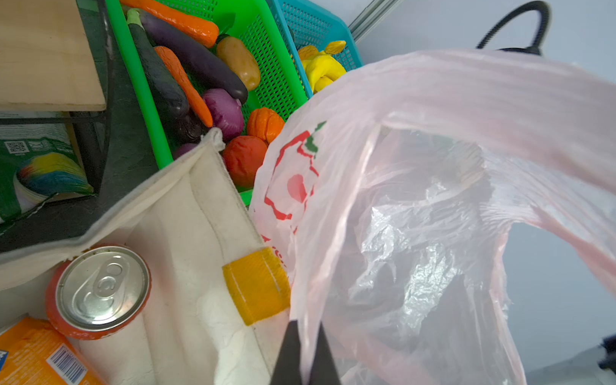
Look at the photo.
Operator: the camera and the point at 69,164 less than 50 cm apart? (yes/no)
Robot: yes
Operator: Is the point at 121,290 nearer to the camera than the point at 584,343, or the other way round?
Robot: point at 121,290
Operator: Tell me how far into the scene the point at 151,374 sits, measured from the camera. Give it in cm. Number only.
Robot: 26.4
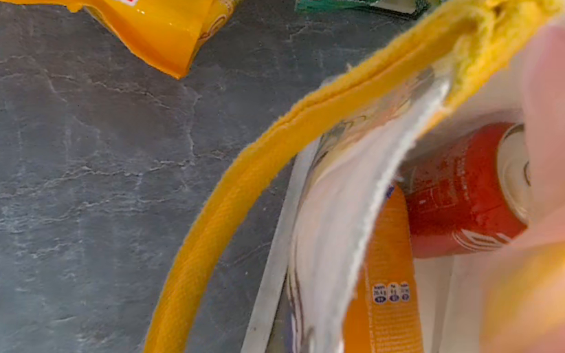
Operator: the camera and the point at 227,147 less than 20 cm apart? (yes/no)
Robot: no
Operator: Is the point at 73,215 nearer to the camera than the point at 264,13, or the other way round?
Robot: point at 73,215
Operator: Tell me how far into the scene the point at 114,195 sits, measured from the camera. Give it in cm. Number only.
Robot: 28.0
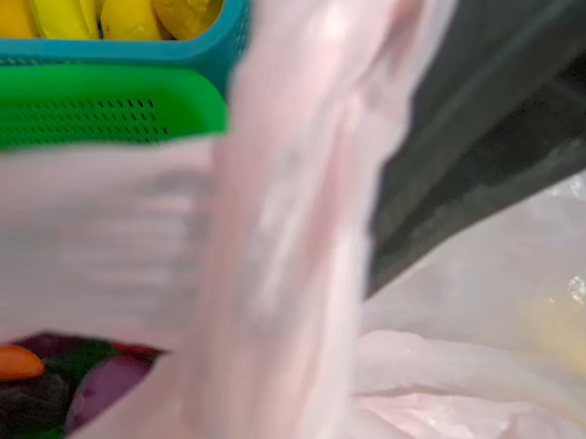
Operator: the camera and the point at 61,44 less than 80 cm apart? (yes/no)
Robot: yes
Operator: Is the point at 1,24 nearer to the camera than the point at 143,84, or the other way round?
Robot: point at 143,84
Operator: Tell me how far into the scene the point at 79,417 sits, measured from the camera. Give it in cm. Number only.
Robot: 28.5
